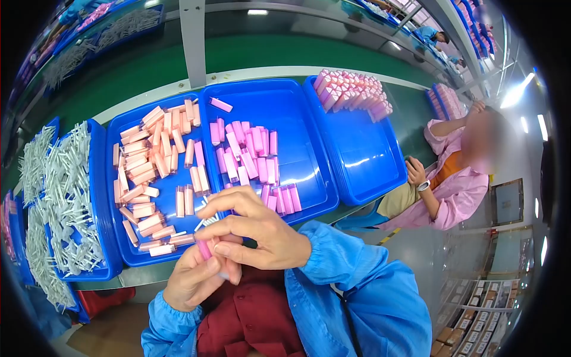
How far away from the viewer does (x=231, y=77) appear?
39.4cm

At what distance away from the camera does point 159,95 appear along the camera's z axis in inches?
12.71

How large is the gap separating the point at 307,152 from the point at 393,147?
11.15 inches

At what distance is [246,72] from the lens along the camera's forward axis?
40.7 cm

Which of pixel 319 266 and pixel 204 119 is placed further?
pixel 204 119

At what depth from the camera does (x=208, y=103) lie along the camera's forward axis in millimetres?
351

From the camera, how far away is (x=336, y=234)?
10.55 inches

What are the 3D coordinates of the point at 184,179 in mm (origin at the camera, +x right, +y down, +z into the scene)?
(-184, -3, 326)

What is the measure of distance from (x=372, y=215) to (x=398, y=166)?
0.55 metres

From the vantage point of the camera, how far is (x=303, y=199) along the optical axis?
38.8cm

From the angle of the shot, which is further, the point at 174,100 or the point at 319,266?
the point at 174,100

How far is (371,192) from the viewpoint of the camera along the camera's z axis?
403mm

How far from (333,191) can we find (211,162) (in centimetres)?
26.5

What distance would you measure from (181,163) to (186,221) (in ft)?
0.38

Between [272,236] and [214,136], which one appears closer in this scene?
[272,236]

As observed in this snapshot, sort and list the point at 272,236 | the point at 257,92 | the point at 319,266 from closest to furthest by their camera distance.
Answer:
the point at 272,236 → the point at 319,266 → the point at 257,92

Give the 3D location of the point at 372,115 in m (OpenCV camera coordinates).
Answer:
(0.276, -0.190, 0.452)

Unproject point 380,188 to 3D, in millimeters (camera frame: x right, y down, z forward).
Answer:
(268, 18, 419)

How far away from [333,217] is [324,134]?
0.19m

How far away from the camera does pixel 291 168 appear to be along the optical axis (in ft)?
1.30

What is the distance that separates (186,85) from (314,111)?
0.32 m

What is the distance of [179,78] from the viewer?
312 mm

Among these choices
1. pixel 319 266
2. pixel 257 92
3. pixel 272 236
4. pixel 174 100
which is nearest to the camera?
pixel 272 236
